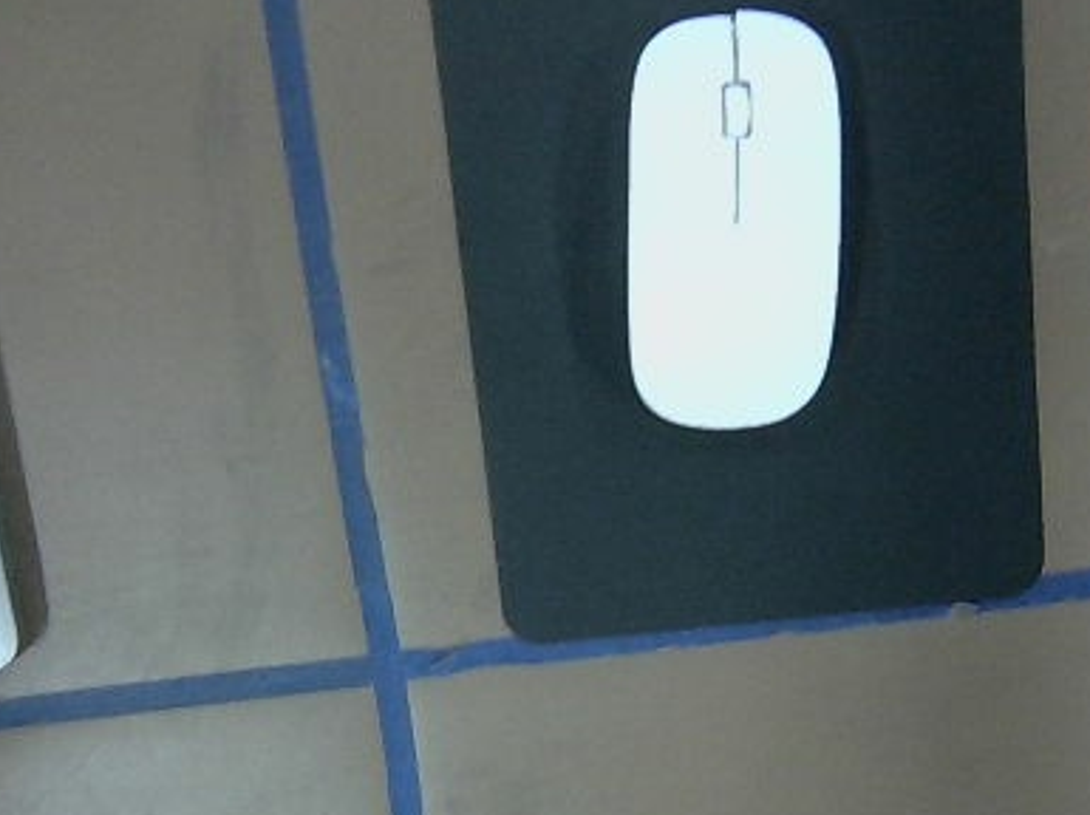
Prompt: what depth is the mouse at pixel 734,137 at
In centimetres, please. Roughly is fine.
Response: 36 centimetres

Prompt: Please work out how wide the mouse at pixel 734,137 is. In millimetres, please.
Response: 58 millimetres

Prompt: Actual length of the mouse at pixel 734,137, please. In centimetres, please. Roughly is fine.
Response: 11 centimetres

